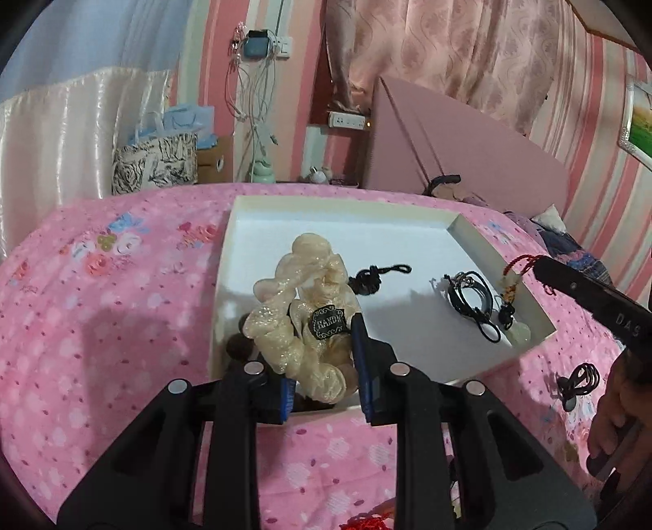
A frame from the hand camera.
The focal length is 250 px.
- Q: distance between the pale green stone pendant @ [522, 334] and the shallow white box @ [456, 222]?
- About 20.7 cm.
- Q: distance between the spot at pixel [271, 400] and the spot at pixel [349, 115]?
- About 101.6 cm.
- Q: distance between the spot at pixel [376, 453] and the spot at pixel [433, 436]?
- About 10.7 cm.
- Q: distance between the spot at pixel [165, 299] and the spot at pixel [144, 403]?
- About 9.5 cm.
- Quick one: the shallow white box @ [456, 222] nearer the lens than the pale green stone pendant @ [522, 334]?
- No.
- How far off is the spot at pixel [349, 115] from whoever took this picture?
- About 87.3 cm.
